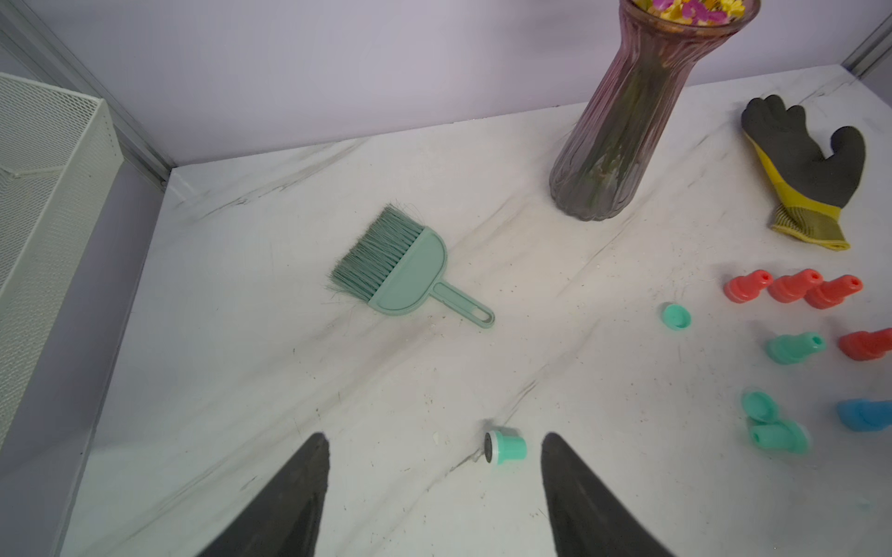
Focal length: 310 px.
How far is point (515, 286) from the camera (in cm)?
37.2
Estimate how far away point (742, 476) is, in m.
0.281
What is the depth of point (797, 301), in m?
0.350
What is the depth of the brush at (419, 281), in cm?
37.5
